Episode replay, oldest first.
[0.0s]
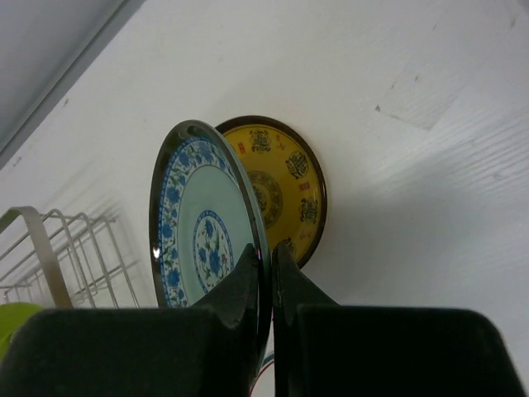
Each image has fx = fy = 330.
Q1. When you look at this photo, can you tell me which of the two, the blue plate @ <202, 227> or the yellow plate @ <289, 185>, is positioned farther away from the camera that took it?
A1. the yellow plate

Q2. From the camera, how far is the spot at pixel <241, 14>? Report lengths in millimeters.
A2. 303mm

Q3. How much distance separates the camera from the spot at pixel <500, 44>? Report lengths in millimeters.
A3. 211mm

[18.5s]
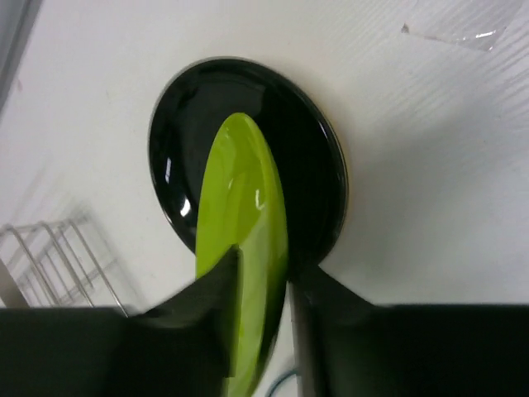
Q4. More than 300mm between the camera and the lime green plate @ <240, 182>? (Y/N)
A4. N

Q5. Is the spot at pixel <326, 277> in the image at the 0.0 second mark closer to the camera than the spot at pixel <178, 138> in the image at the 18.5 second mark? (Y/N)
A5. N

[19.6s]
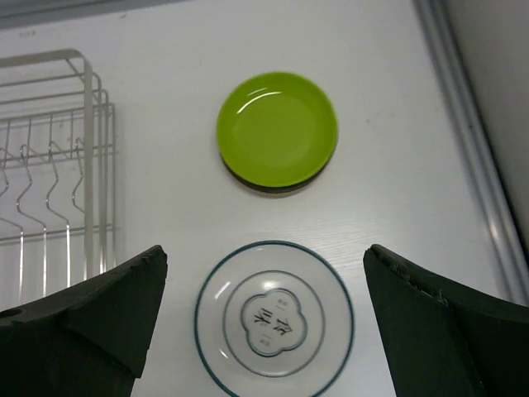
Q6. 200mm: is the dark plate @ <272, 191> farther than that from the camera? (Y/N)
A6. Y

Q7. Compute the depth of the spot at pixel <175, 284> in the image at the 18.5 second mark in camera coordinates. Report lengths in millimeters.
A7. 303mm

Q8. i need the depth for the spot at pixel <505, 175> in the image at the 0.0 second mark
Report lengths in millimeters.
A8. 213mm

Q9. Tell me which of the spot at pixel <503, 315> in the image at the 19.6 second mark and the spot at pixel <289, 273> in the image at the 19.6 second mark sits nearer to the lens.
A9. the spot at pixel <503, 315> in the image at the 19.6 second mark

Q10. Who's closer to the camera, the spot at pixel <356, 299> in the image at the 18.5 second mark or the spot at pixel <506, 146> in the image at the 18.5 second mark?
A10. the spot at pixel <356, 299> in the image at the 18.5 second mark

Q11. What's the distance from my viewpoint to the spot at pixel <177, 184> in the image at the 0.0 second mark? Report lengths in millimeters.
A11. 210mm

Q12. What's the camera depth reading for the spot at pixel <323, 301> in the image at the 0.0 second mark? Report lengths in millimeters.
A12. 83mm

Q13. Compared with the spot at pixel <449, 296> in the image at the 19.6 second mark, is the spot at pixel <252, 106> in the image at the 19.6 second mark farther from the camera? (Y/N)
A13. Y

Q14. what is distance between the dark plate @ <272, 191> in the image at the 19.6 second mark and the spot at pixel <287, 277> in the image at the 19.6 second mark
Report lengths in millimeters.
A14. 109mm

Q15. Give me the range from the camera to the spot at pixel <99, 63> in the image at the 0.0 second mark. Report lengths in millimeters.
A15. 402mm

